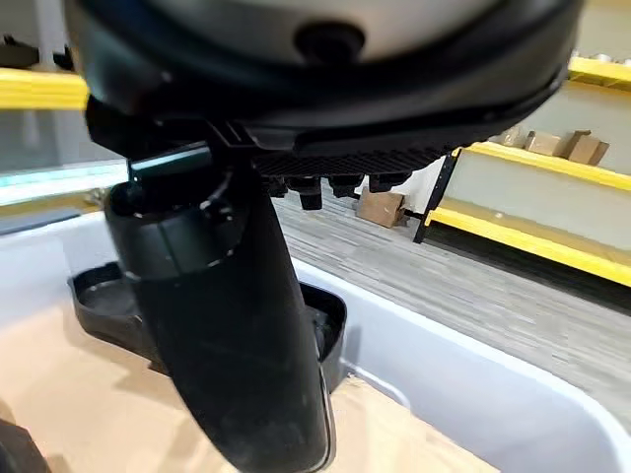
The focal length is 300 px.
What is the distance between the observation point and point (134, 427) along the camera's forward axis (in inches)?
8.58

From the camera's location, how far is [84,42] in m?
0.042

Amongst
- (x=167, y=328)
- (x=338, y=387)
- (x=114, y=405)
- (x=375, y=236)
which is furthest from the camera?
(x=375, y=236)

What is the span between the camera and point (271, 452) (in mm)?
83

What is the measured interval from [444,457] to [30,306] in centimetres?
42.1

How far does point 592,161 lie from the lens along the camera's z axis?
125.6 centimetres

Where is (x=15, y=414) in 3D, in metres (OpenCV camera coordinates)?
(-0.235, 0.132, 0.223)

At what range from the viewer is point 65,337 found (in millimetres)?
289

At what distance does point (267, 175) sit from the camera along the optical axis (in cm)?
6.8

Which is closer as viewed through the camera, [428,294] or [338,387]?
[338,387]

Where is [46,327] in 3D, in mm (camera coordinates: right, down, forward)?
(-274, 83, 297)

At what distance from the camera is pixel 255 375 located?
72 millimetres

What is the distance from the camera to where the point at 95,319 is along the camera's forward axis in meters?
0.270

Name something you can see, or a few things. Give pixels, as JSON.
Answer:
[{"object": "box wall", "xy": [434, 370]}]

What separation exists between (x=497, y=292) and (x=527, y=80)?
1389 millimetres

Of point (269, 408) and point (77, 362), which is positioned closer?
point (269, 408)

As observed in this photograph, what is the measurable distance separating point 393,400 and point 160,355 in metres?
0.288

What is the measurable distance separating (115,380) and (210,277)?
0.871ft
